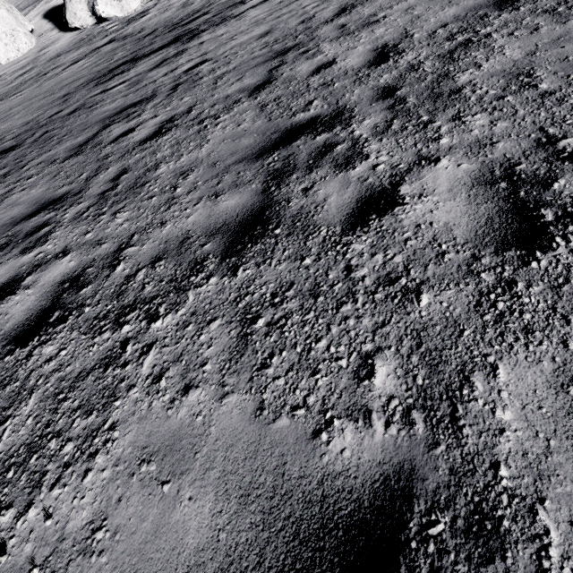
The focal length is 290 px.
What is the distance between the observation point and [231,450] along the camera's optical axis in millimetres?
1561

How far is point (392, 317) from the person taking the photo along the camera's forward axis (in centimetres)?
179

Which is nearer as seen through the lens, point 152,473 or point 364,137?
point 152,473

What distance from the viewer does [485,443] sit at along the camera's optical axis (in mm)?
1291

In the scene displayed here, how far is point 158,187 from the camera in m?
3.88

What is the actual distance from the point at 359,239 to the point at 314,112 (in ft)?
8.88

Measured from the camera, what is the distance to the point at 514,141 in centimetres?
248

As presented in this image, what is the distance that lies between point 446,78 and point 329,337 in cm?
378

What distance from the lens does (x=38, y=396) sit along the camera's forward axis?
2166 millimetres

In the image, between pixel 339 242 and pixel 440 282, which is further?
pixel 339 242

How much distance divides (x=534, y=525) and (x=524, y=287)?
1166 mm

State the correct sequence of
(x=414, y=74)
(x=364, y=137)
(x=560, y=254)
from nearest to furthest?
(x=560, y=254) → (x=364, y=137) → (x=414, y=74)

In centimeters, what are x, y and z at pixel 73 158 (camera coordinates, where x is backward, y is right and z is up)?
(-582, -432, 261)

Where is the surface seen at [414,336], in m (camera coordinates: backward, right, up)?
(-1.68, 0.75, -0.29)

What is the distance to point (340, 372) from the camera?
1661mm

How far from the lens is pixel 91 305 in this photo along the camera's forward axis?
2674 mm

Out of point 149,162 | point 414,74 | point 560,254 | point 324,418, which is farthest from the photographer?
point 149,162

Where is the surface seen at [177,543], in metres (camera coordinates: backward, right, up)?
(-1.37, -0.52, -1.23)

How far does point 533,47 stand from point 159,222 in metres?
4.89

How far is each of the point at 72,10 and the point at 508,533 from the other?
93.5 feet

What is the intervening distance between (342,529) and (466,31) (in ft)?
20.4

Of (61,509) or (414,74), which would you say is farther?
(414,74)

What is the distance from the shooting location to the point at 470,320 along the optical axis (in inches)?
64.9
